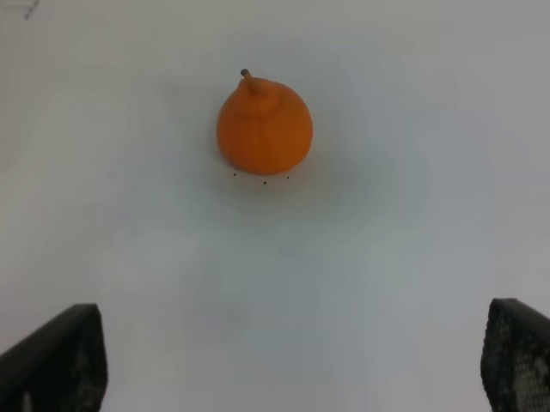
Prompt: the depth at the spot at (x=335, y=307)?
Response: 40cm.

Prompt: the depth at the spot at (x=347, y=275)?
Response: 42cm.

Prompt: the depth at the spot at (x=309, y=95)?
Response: 51cm.

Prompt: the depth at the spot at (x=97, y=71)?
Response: 53cm.

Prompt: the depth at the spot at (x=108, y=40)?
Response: 55cm.

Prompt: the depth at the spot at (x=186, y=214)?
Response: 44cm.

